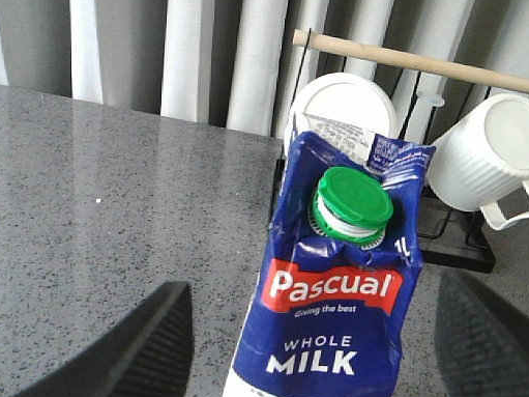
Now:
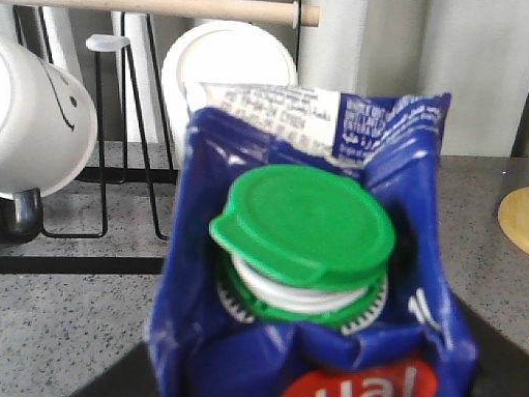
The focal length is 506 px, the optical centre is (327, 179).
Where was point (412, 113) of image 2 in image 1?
moved
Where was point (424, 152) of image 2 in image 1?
moved
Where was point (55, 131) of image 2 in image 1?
hidden
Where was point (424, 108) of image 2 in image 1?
moved
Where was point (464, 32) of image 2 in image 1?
out of view
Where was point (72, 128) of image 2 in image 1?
hidden
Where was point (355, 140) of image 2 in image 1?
moved
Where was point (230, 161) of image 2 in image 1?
moved
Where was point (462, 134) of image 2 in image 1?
out of view
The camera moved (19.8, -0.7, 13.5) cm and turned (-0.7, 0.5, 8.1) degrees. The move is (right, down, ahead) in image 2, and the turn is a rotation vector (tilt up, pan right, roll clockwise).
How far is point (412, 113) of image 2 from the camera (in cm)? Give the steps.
In image 1: it moved, so can't triangulate
Depth by eye: about 10.2 cm
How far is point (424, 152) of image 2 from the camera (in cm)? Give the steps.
In image 1: it moved, so can't triangulate
Depth by eye: about 9.5 cm
